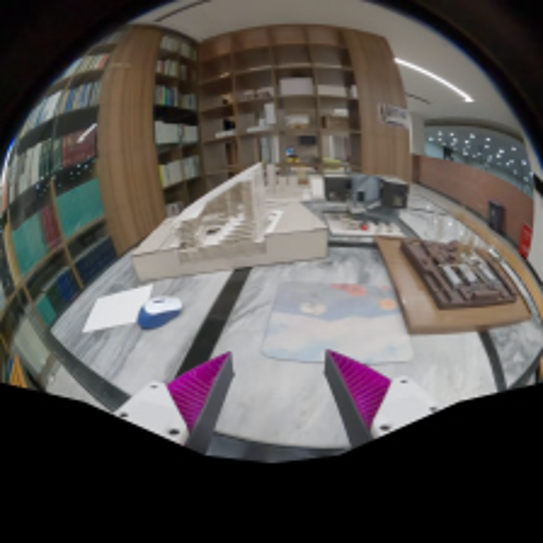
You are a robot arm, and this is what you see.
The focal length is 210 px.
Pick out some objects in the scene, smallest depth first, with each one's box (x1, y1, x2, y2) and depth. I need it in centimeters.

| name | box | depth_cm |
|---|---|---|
| colorful mouse pad | [262, 281, 412, 364] | 35.5 |
| blue and white mouse | [138, 296, 182, 330] | 37.4 |
| white paper sheet | [82, 284, 153, 332] | 43.0 |
| white architectural model | [133, 165, 327, 281] | 50.1 |

